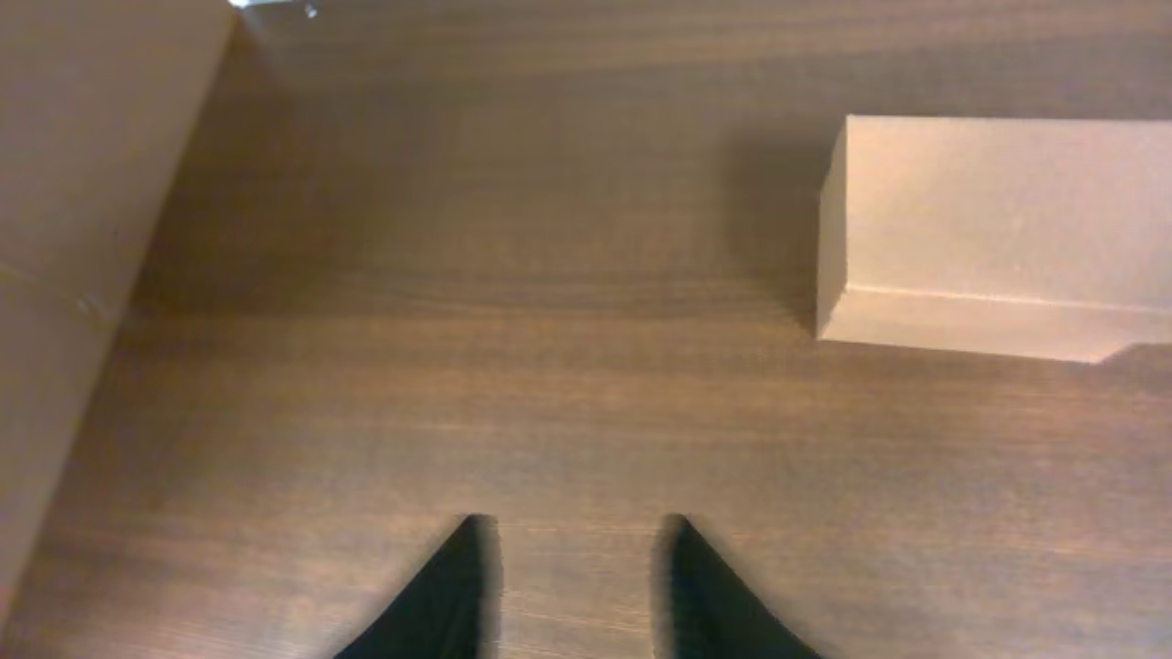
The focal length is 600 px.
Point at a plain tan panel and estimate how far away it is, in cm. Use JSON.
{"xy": [74, 167], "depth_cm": 53.5}
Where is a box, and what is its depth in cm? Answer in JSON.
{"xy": [998, 227], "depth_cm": 36.6}
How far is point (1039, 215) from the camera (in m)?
0.365
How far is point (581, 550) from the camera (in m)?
0.434
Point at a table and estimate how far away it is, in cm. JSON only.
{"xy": [460, 330], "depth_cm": 51.6}
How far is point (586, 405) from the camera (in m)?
0.473
